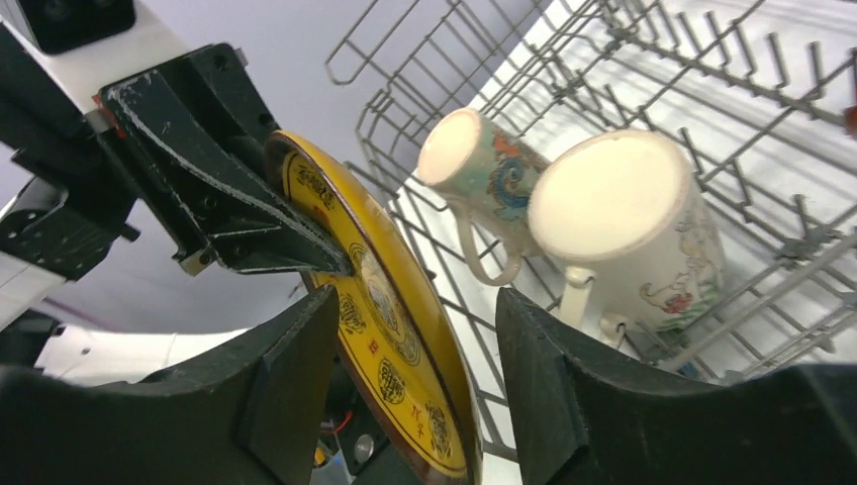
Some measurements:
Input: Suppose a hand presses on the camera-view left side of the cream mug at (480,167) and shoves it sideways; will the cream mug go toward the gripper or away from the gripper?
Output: Away from the gripper.
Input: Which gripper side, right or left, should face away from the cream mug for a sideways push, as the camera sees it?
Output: Left.
